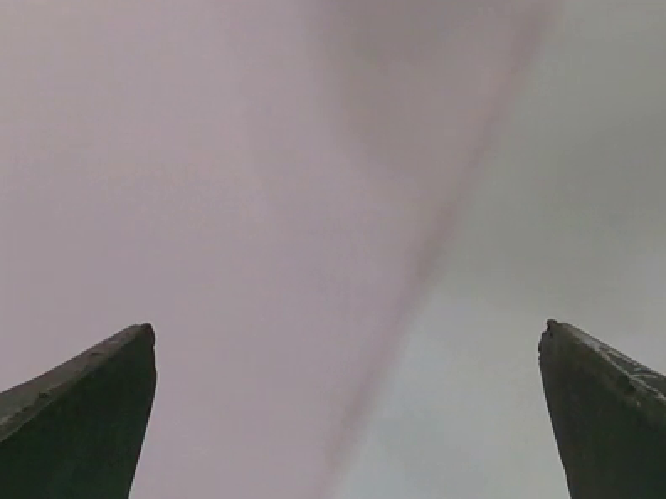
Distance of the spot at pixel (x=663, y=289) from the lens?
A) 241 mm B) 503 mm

B

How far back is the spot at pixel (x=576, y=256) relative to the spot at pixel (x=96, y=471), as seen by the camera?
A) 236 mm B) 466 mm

B

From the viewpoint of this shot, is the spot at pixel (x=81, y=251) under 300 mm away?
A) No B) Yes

A

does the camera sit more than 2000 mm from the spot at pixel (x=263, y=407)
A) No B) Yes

A

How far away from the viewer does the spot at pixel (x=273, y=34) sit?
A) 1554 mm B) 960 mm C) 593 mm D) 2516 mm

C

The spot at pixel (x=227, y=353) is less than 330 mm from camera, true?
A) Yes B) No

B

